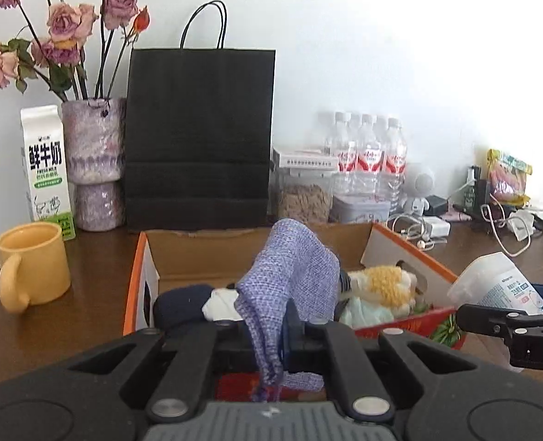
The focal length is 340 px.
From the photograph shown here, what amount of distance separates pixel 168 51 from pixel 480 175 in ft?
2.679

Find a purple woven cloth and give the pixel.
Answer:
[295, 269]

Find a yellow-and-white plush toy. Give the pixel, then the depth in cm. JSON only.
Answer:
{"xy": [384, 288], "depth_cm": 32.2}

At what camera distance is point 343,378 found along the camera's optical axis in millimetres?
69

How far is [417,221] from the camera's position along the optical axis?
66.0 cm

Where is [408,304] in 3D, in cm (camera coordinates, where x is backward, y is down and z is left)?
(-32.0, 8.5, -13.7)

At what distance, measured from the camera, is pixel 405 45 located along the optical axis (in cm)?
67.5

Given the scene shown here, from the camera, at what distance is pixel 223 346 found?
98mm

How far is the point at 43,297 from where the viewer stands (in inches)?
13.72

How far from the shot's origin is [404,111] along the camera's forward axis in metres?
0.726

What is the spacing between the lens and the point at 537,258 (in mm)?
563

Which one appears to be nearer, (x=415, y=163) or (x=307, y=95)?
(x=307, y=95)

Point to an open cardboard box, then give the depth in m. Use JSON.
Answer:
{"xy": [251, 233], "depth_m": 0.446}

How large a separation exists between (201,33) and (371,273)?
0.543 m

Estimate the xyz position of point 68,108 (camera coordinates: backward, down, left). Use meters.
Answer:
(-0.489, -0.191, 0.344)

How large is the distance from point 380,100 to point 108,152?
0.572 metres

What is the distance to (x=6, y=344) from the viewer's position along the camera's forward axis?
0.884 ft

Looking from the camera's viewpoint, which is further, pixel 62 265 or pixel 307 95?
pixel 307 95

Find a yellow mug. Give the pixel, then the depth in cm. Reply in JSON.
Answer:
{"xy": [31, 267], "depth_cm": 32.9}

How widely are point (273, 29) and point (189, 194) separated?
372 millimetres

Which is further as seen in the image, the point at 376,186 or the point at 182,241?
the point at 376,186

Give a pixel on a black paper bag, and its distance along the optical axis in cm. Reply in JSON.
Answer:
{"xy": [200, 136], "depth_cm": 56.3}

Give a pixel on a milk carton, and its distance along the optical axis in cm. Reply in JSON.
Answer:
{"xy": [45, 172], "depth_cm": 47.4}
